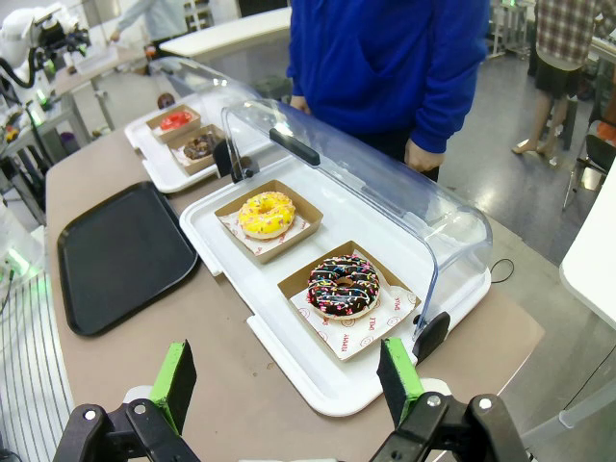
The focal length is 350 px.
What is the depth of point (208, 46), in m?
1.387
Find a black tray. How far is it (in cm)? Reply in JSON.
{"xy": [125, 252], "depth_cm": 58.2}
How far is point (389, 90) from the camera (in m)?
0.644
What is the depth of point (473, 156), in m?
2.032
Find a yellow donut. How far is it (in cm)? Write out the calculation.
Pixel: (266, 216)
Opposite edges: (241, 228), (291, 203)
Size in the image = √((291 − 241)² + (228 − 203)²) = 56 px
Actual size ≈ 9.0 cm
Depth = focal length × actual size / size in the image = 350 × 9.0 / 56 = 56.2 cm
